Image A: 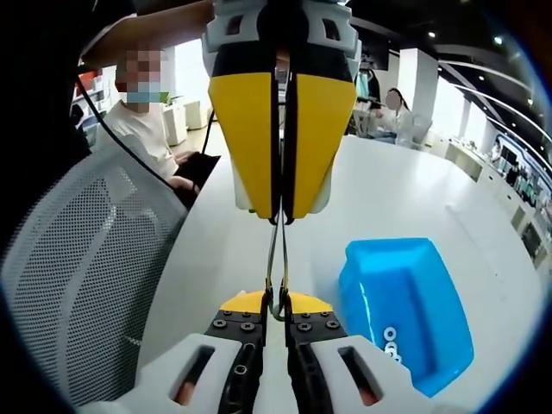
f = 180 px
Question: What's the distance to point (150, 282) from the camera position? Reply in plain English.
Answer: I'd say 18.0 centimetres.

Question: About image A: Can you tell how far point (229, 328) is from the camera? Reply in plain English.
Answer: 6.8 centimetres from the camera.

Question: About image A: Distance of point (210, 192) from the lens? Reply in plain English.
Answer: Around 31.3 centimetres.

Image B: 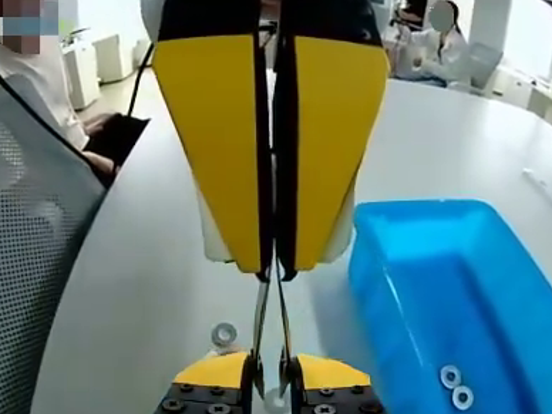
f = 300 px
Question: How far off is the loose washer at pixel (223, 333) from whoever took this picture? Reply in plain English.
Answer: Close to 16.3 centimetres.

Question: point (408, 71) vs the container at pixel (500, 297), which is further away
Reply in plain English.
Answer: Point (408, 71), it's more distant.

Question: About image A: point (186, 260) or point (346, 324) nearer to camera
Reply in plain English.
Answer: point (346, 324)

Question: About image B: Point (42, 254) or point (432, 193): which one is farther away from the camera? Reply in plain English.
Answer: Point (432, 193) is further.

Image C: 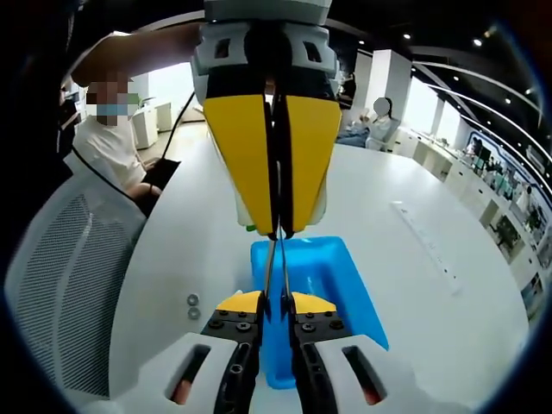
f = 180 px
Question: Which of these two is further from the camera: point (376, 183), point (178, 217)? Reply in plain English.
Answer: Looks like point (376, 183).

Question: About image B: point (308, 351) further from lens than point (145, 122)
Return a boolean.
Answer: False

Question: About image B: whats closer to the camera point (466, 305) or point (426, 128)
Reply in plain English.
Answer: The nearer one is point (466, 305).

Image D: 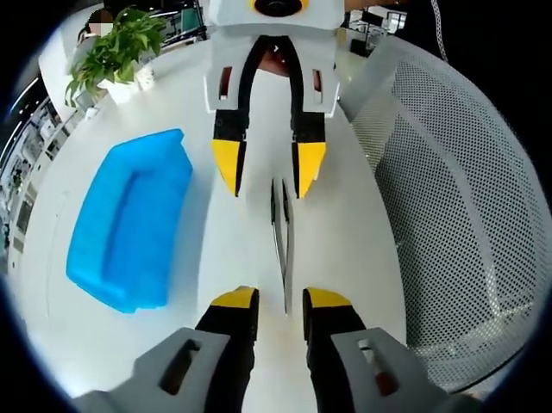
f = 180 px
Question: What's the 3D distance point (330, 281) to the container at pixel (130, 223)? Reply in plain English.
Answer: My estimate is 21.0 centimetres.

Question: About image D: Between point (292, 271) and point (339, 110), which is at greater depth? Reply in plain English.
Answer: Probably point (339, 110).

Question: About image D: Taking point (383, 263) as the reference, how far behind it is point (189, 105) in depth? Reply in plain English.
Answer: Point (189, 105) is farther by 13.0 centimetres.

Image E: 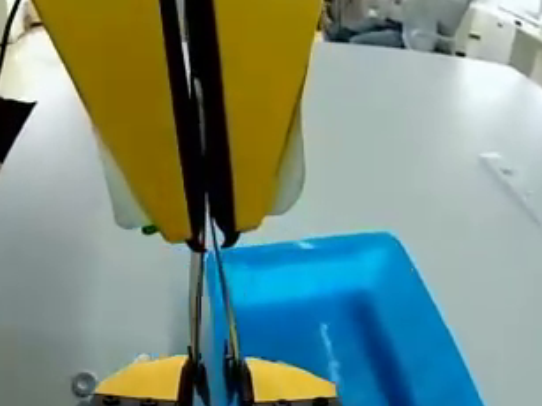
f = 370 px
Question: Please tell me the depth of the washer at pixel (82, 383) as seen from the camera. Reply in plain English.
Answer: About 17.9 centimetres from the camera.

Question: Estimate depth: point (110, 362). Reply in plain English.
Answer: The camera is 19.4 centimetres from point (110, 362).

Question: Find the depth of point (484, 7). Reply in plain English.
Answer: Around 268.6 centimetres.

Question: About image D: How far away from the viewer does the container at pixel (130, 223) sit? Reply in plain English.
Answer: It's about 15.1 centimetres away.

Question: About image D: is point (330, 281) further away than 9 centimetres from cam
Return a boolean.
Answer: True

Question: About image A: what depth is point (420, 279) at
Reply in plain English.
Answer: 16.2 centimetres, roughly.

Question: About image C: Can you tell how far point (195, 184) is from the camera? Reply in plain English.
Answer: Its depth is about 39.3 centimetres.

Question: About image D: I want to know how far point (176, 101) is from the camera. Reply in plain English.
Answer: Close to 28.3 centimetres.

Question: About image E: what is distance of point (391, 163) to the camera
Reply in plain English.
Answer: I'd say 39.6 centimetres.

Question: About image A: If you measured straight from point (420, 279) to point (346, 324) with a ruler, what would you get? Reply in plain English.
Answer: That's roughly 11.2 centimetres.

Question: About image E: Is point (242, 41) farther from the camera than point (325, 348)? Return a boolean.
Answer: False

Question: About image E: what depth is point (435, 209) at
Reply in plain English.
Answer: About 34.3 centimetres.

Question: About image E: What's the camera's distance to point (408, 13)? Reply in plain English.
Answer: 176.9 centimetres, roughly.

